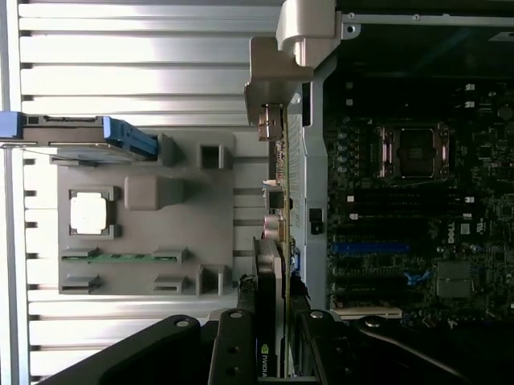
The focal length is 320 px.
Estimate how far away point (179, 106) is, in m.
0.398
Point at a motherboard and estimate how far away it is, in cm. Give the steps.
Position in the image: (420, 148)
Opposite edges: (418, 79), (418, 325)
Apparent size = 325 − 79 = 246 px
Physical size ≈ 30.5 cm
Depth = focal length × physical size ÷ apparent size = 320 × 30.5 ÷ 246 = 39.7 cm
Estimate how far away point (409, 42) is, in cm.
28.0
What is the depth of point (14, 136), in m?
0.238
